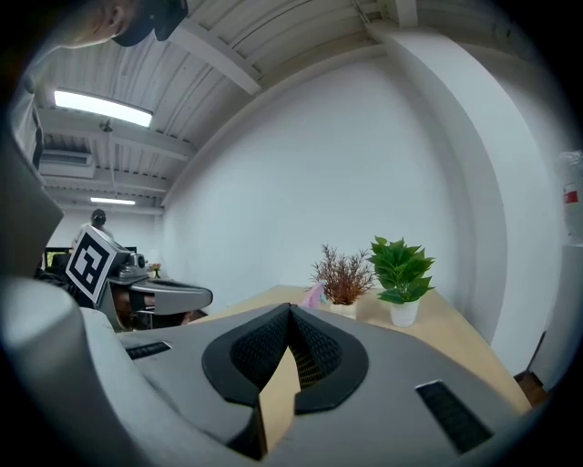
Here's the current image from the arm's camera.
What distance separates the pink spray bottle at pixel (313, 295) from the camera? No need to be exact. I'd estimate 32 centimeters.
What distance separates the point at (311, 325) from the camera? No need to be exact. I'd estimate 8 centimeters.
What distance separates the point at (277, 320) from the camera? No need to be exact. I'd estimate 9 centimeters.
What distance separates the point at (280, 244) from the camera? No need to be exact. I'd estimate 109 centimeters.
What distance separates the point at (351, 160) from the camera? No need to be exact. I'd estimate 85 centimeters.
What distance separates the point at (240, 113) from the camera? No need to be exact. I'd estimate 139 centimeters.
